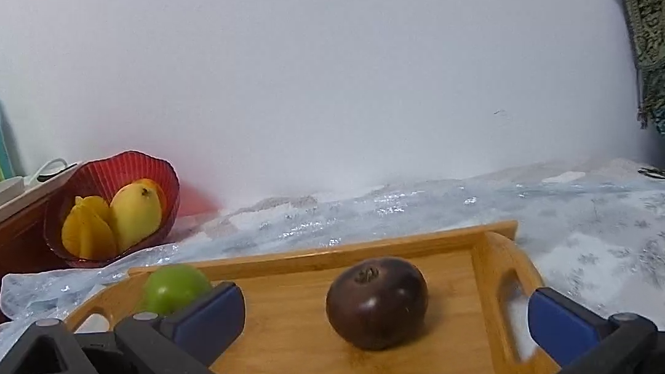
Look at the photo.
Wider than 10 cm? I mean the dark purple fruit.
No
Which is nearer to us in this shot, the red bowl or the wooden tray?
The wooden tray
